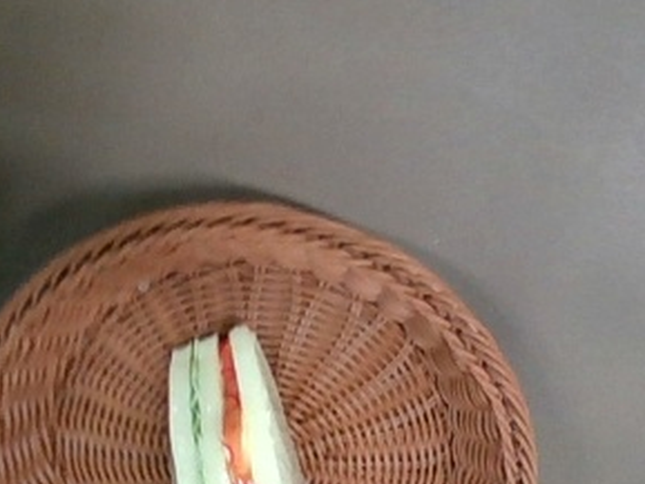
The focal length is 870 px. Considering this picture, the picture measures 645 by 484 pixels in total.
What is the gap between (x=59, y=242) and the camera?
17.95 inches

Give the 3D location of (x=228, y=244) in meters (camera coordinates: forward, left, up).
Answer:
(0.414, 0.044, -0.002)

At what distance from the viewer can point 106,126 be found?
442mm

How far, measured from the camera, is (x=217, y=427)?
404 millimetres

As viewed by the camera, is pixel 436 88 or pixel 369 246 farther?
pixel 436 88

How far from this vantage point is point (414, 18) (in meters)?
0.424

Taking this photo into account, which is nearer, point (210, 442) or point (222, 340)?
point (210, 442)

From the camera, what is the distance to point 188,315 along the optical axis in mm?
444

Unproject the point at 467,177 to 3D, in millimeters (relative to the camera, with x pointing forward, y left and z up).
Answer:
(439, -73, 32)

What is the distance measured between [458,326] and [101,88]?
211 millimetres

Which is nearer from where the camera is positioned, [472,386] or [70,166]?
[472,386]

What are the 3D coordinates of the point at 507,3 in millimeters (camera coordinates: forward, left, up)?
(421, -88, 113)

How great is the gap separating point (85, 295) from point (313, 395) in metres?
0.126

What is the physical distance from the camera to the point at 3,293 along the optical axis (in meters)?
0.463

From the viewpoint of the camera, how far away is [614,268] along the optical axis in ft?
1.463

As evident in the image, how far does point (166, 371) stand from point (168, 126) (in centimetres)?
12.6

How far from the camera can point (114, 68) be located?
17.14 inches

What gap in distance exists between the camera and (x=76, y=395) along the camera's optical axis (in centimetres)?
45.9

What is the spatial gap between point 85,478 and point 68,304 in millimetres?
113

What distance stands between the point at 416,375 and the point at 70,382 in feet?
0.601

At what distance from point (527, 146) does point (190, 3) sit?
0.179 m
